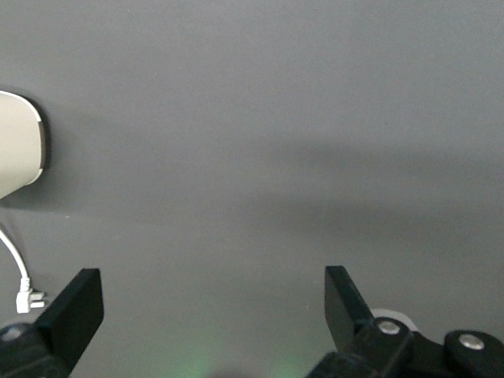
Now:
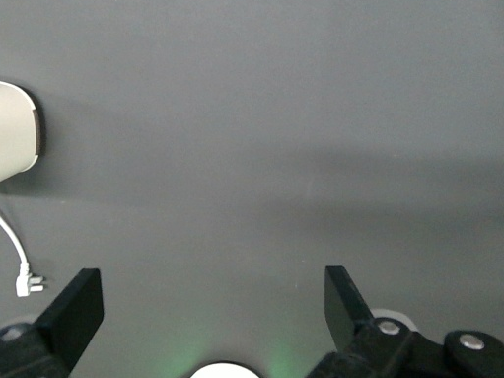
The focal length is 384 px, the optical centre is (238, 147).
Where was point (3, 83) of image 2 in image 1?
[8, 94]
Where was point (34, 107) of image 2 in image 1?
[39, 119]
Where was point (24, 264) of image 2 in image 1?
[24, 279]
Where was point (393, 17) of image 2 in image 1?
[418, 36]
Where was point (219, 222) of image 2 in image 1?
[230, 242]
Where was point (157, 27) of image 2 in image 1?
[171, 39]
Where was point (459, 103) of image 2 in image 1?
[483, 126]
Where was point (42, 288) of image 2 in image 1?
[43, 304]
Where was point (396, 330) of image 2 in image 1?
on the gripper
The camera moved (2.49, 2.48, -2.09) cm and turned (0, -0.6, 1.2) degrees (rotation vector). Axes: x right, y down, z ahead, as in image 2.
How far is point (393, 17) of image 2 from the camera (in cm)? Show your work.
Match in image 1: (418, 36)
Lens distortion: small
With the camera's turn undone = (418, 36) rotated by (0, 0.6, -1.2) degrees = (421, 32)
Shift in x = 421 - 393 = 28 px
Pixels from centre = 421 - 238 = 183 px
Depth = (focal length * move right - pixels from centre * move ahead) / shift = (384 * 2.49 - 183 * (-2.09)) / 28 = (956.16 - (-382.47)) / 28 = 1338.63 / 28 = 47.8 cm
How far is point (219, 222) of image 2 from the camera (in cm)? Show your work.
Match in image 1: (230, 242)
Lens distortion: small
With the camera's turn undone = (230, 242) rotated by (0, 0.6, -1.2) degrees = (236, 242)
Shift in y = 242 - 222 = 20 px
Pixels from centre = 242 - 147 = 95 px
Depth = (focal length * move down - pixels from centre * move ahead) / shift = (384 * 2.48 - 95 * (-2.09)) / 20 = (952.32 - (-198.55)) / 20 = 1150.87 / 20 = 57.5 cm
